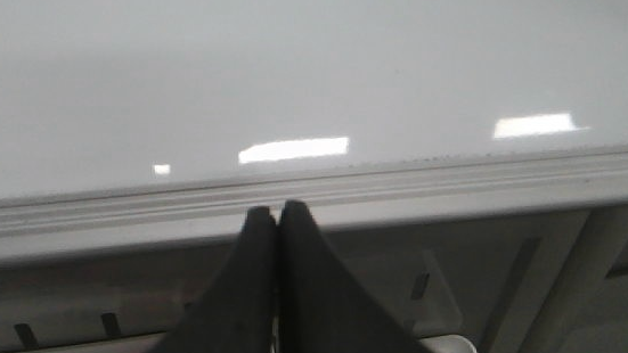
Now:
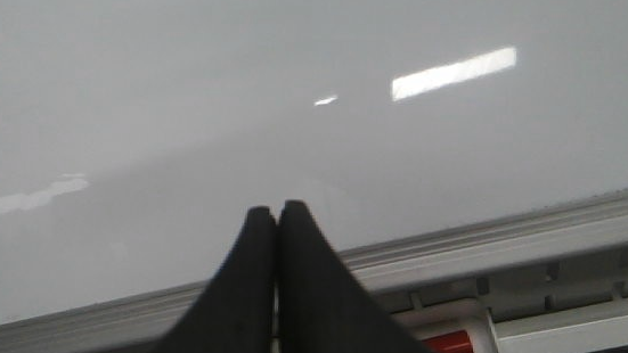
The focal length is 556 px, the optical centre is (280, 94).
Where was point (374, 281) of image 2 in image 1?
[133, 237]
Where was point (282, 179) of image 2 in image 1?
[43, 90]
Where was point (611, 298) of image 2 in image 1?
hidden
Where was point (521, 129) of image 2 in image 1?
[335, 84]
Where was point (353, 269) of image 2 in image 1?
[111, 219]
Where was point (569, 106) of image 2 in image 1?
[386, 69]
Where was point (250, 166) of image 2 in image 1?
[3, 65]
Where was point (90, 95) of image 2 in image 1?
out of view
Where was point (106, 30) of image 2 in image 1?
out of view
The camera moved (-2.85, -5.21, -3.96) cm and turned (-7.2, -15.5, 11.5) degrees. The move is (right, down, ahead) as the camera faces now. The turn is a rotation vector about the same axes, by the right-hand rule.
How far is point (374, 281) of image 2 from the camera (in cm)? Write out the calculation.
Same point in image 1: (133, 237)
Lens distortion: small
With the camera's turn undone = (133, 237) rotated by (7.2, 15.5, -11.5) degrees = (310, 172)
Parallax in y = 172 - 281 = -109 px
Pixels from centre = 172 - 94 = 78 px
Depth = (focal length * move down - pixels from centre * move ahead) / parallax = (556 * (-5.21) - 78 * (-3.96)) / (-109) = (-2896.76 - (-308.88)) / (-109) = -2587.88 / (-109) = 23.7 cm
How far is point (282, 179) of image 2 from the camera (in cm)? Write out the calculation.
Same point in image 1: (43, 90)
Lens distortion: small
With the camera's turn undone = (43, 90) rotated by (7.2, 15.5, -11.5) degrees = (201, 52)
Parallax in y = 52 - 179 = -127 px
Pixels from centre = 52 - 94 = -42 px
Depth = (focal length * move down - pixels from centre * move ahead) / parallax = (556 * (-5.21) - (-42) * (-3.96)) / (-127) = (-2896.76 - 166.32) / (-127) = -3063.08 / (-127) = 24.1 cm
